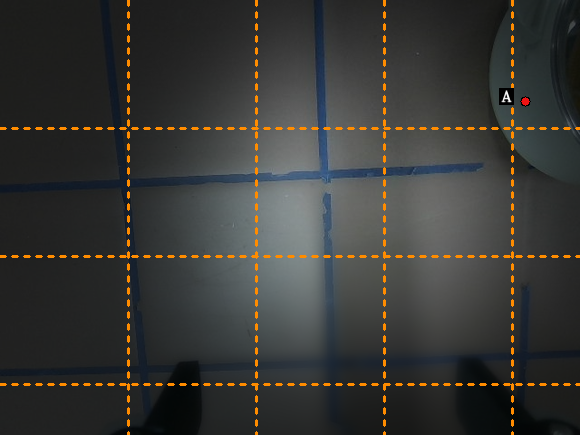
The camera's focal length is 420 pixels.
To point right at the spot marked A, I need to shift 209 millimeters right and 144 millimeters up.
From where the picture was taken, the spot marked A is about 397 millimeters away.
